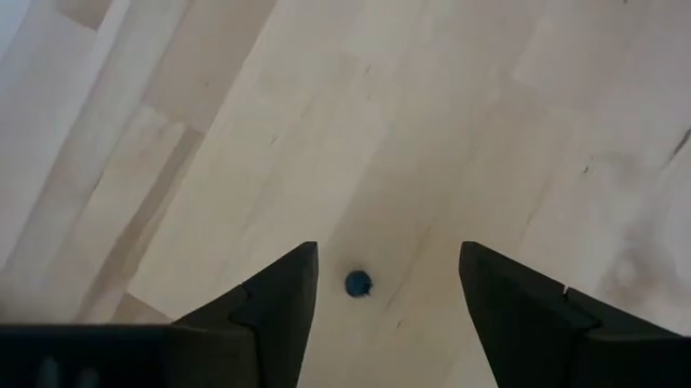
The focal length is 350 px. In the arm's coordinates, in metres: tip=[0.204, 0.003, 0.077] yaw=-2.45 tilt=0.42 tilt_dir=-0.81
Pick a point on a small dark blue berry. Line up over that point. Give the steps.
Small dark blue berry: at (358, 280)
Going straight down, the gripper lands at: (372, 242)
Gap right in the image ≈ -0.008 m
Gap up in the image ≈ -0.022 m
Image right, in the arm's axes = (cos(yaw), sin(yaw)) = (cos(-2.45), sin(-2.45)) = (-0.770, -0.638)
Image up, in the arm's axes = (-sin(yaw), cos(yaw)) = (0.638, -0.770)
Move = gap right × image right + gap up × image up = -0.008 × (-0.770, -0.638) + (-0.022) × (0.638, -0.770) = (-0.008, 0.022) m
Goal = tip + move = (0.204, 0.003) + (-0.008, 0.022) = (0.196, 0.025) m
Distance to move = √((-0.008)² + 0.022²) = 0.023 m
Lined up before moving (within 0.02 m)? 0.023 ≥ 0.02, so no
